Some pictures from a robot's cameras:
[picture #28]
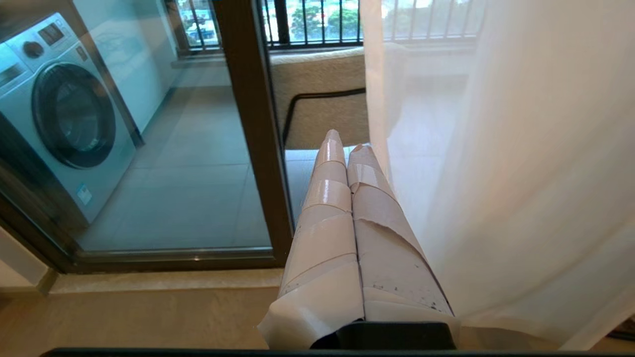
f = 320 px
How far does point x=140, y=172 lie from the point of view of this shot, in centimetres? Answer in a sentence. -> Seen from the camera, point x=140, y=172 lies at a depth of 100.7 cm.
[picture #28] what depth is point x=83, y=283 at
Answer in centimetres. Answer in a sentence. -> By my estimate, point x=83, y=283 is 137.0 cm from the camera.
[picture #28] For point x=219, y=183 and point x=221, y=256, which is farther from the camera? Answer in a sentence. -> Of the two, point x=219, y=183 and point x=221, y=256, the farther is point x=221, y=256.
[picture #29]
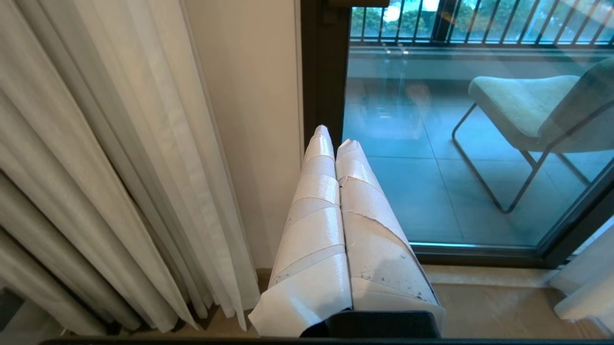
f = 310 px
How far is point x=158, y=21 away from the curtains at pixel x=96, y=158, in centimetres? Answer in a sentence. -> The distance from point x=158, y=21 to the curtains at pixel x=96, y=158 is 28.7 cm.
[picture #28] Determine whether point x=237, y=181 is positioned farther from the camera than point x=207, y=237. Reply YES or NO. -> NO
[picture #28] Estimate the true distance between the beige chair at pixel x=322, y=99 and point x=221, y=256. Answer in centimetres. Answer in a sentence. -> distance from the beige chair at pixel x=322, y=99 to point x=221, y=256 is roughly 76.3 cm
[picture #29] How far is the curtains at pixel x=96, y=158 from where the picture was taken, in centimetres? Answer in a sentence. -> The depth at the curtains at pixel x=96, y=158 is 56.9 cm.
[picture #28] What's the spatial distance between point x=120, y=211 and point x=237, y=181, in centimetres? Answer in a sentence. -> The direct distance between point x=120, y=211 and point x=237, y=181 works out to 48.4 cm.
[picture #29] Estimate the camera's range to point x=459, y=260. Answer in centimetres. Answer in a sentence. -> The picture puts point x=459, y=260 at a depth of 130.7 cm.
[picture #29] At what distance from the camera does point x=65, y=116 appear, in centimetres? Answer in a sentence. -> Measured from the camera, point x=65, y=116 is 50.1 cm away.
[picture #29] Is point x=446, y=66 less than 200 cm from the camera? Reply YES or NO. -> YES
